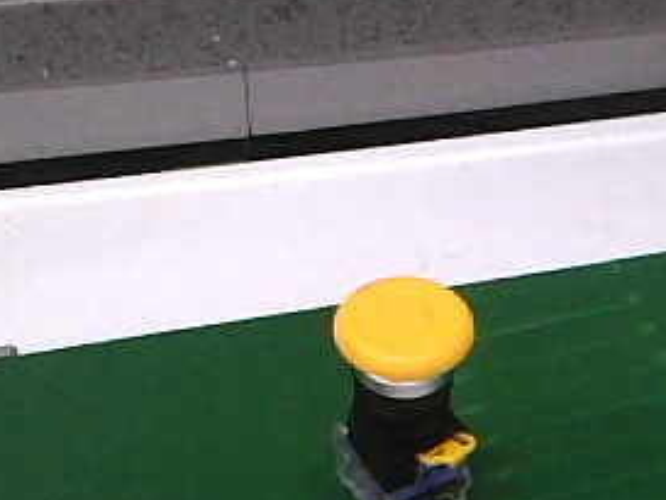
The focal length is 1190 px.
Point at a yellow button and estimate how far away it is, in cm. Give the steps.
Position in the image: (406, 330)
Endpoints: (335, 330), (474, 330)
Span in the image = 474 - 335 = 139 px
Physical span ≈ 3.7 cm
Depth = focal length * physical span / span in the image = 1190 * 3.7 / 139 = 31.7 cm
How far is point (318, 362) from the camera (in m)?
0.41
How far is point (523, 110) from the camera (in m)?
0.62
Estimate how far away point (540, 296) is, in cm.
43.7
